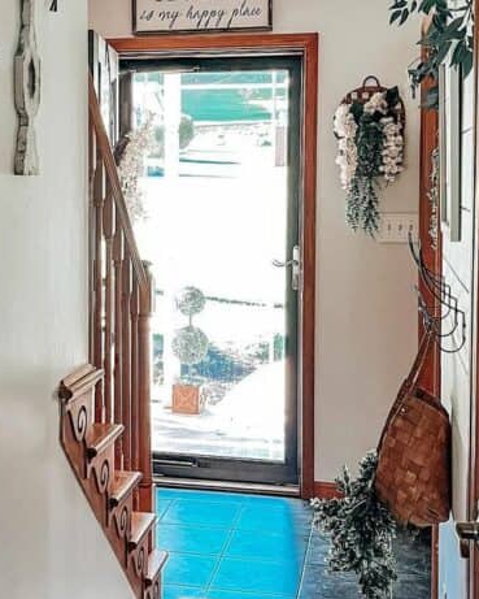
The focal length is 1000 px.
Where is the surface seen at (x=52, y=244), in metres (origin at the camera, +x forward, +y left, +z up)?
(2.49, 0.47, 0.14)

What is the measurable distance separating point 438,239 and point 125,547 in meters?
1.42

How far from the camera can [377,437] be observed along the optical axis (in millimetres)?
4754

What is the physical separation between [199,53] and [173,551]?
226 cm

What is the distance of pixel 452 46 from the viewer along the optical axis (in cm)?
226

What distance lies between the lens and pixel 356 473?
4.76 meters

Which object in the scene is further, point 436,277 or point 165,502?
point 165,502

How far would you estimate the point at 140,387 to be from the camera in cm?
338

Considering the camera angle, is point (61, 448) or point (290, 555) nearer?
point (61, 448)

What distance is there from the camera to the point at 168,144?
4925mm

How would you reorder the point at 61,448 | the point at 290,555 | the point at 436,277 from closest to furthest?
the point at 61,448, the point at 436,277, the point at 290,555

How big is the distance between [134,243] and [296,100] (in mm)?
1907

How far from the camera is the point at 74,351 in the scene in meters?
2.72

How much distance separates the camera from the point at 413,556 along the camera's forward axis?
4.34 m

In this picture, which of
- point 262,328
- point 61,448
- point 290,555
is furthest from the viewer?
point 262,328

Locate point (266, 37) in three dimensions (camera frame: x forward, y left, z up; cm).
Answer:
(461, -13, 123)

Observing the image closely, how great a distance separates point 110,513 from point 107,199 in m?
0.92

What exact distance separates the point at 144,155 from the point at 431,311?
205cm

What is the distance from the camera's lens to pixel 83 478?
2761mm

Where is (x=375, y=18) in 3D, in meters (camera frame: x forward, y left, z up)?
(4.54, -0.63, 1.28)

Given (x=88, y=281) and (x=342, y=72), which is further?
(x=342, y=72)

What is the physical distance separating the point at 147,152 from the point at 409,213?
130 cm

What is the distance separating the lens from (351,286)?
4.72 metres
